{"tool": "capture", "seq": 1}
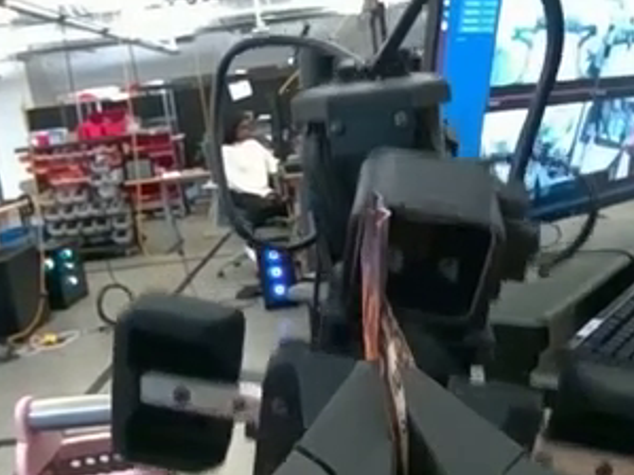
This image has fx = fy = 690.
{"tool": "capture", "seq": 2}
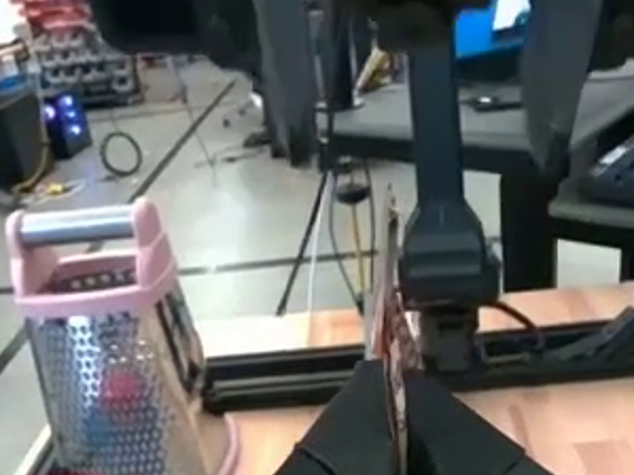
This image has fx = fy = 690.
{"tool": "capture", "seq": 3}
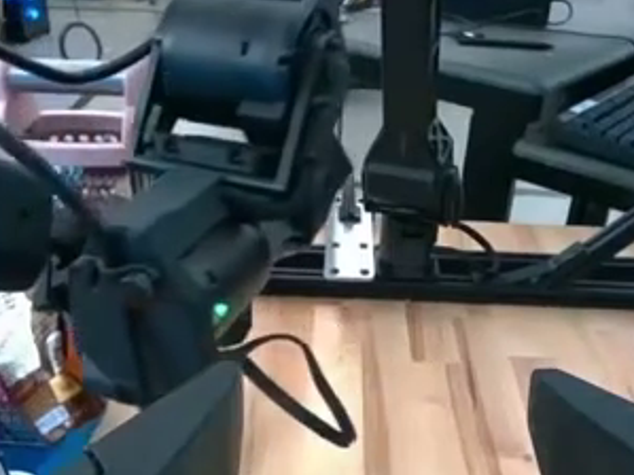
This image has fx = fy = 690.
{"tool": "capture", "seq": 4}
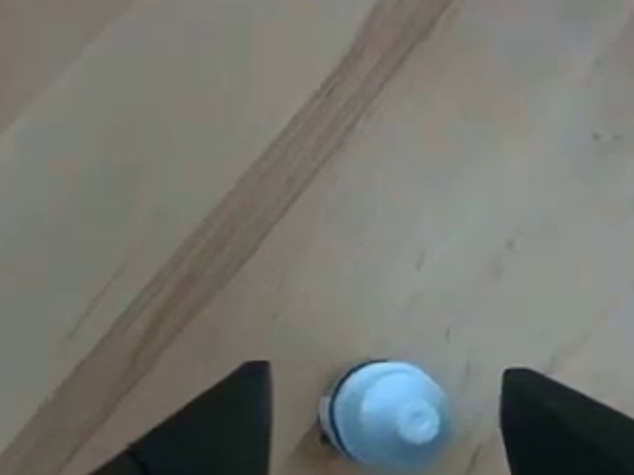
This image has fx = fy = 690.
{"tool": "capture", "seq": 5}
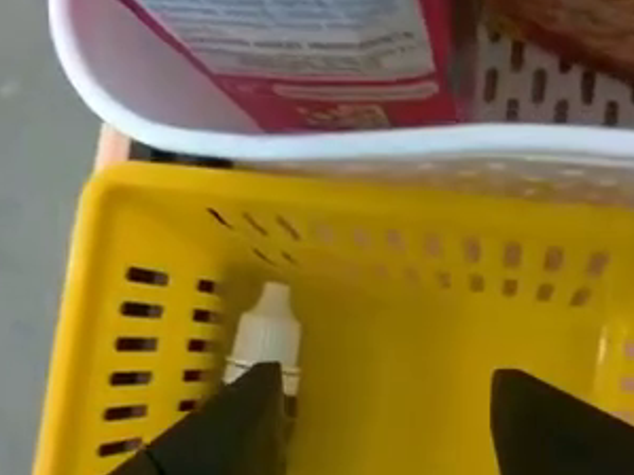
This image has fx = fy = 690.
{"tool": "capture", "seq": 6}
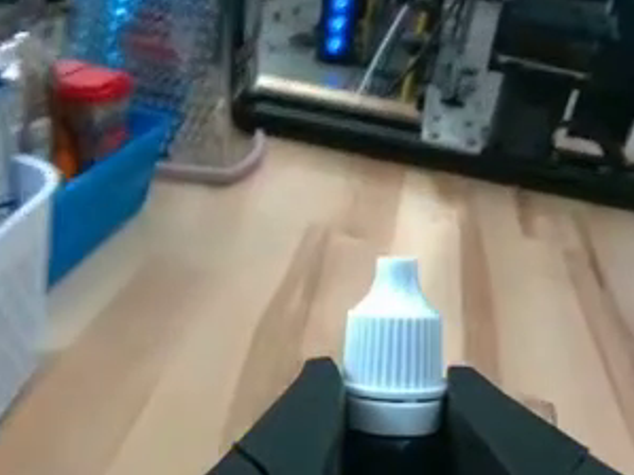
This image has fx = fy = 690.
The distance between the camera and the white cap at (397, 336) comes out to 0.10m.
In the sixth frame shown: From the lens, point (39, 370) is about 0.29m away.
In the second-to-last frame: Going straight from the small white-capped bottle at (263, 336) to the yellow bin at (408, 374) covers 0.03m.
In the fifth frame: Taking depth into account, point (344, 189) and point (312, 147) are 0.03m apart.
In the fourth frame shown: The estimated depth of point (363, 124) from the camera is 0.15m.
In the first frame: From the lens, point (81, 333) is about 4.32m away.
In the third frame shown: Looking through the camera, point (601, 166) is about 0.83m away.
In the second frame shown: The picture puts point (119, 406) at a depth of 0.53m.
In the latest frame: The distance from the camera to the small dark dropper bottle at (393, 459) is 0.09m.
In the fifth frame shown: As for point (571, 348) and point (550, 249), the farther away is point (571, 348).
